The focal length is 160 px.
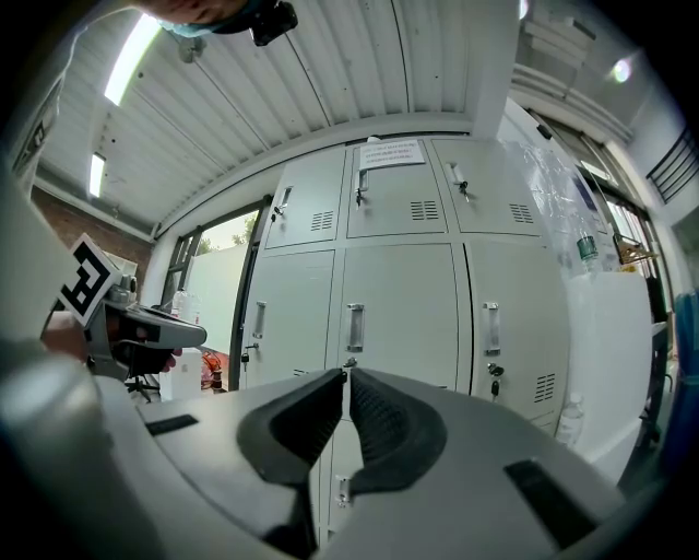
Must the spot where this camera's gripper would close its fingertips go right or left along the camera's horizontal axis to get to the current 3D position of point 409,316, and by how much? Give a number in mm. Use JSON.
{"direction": "right", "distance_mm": 133}

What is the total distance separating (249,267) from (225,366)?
1.028m

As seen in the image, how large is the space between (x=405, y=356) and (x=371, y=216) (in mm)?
354

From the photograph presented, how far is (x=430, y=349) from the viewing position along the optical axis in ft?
0.996

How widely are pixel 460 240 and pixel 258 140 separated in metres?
2.003

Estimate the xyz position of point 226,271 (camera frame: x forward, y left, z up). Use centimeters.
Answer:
(161.1, 138.4, 13.1)

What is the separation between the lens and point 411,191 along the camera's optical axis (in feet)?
1.354

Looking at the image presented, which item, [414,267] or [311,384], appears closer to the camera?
[311,384]

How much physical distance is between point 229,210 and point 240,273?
3.527ft

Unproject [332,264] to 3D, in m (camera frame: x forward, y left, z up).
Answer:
(0.418, 0.043, 0.049)

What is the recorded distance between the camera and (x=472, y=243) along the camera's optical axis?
0.332m

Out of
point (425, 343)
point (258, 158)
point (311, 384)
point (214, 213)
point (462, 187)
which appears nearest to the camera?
point (311, 384)

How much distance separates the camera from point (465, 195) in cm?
36.5

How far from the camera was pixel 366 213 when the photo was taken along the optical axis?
1.416ft

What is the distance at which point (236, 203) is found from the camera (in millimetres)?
1739

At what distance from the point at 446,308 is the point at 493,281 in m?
0.130

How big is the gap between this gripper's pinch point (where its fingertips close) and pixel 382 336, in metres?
0.252

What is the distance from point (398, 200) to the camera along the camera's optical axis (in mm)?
416

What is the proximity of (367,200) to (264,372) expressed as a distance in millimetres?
560

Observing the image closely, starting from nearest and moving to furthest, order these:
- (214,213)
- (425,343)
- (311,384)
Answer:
(311,384), (425,343), (214,213)

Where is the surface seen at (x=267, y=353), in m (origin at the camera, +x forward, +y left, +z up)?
(0.404, 0.224, -0.192)

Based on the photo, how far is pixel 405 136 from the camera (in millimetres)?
1070

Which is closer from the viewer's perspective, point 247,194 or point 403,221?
point 403,221

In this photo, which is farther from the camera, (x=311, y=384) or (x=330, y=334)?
(x=330, y=334)

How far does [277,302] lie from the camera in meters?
0.434

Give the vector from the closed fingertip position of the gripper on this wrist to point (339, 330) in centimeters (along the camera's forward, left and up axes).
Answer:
(26.1, 1.6, -5.5)

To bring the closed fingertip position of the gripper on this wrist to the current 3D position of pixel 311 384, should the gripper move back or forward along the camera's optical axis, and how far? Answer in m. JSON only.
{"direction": "back", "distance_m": 0.026}
